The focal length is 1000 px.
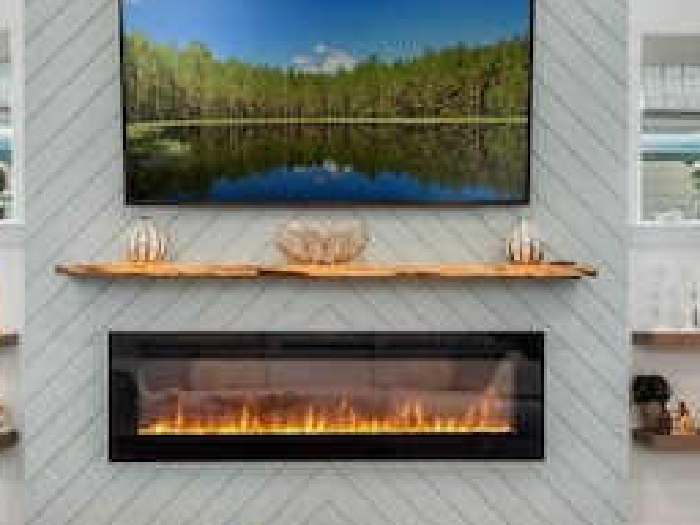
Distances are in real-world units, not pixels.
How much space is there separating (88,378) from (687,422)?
96.8 inches

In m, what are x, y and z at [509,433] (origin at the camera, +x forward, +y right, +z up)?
(3.91, 0.62, -0.67)

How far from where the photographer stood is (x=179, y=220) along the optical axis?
12.9 feet

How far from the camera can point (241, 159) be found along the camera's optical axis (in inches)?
154

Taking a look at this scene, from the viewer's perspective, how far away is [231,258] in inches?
155

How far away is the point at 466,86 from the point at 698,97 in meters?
1.15

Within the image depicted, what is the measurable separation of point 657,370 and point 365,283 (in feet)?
4.49

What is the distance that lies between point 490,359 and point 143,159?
61.6 inches

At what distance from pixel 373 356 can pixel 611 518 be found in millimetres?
1125

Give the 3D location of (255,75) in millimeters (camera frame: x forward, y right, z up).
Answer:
(3903, -368, 726)

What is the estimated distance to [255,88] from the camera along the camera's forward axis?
3906mm

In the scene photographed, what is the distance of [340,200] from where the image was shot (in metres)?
3.92

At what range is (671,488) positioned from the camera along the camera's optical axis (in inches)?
169

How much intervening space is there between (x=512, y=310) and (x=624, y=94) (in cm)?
96

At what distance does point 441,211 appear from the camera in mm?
3950

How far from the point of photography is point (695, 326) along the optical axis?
425 cm

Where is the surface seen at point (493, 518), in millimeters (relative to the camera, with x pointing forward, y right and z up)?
(3895, 559, -999)

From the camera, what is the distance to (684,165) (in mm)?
4496
